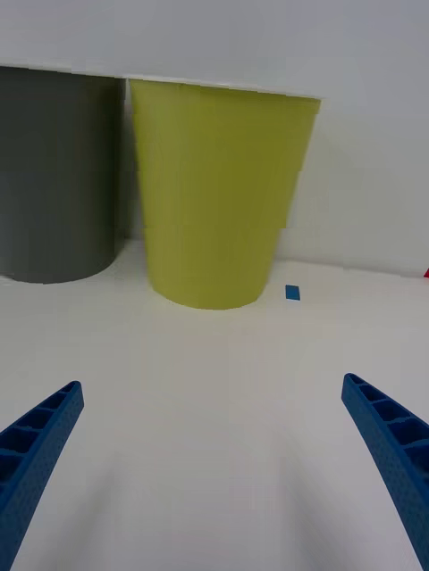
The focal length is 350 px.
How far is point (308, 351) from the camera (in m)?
0.360
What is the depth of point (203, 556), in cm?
19.3
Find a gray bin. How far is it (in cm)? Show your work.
Pixel: (58, 152)
Edge pixels: (61, 73), (61, 281)
Apparent size = 281 − 73 = 208 px
Actual size ≈ 22.3 cm
Distance from the camera = focal length × actual size / apparent size = 350 × 22.3 / 208 = 37.5 cm
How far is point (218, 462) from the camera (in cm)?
24.3
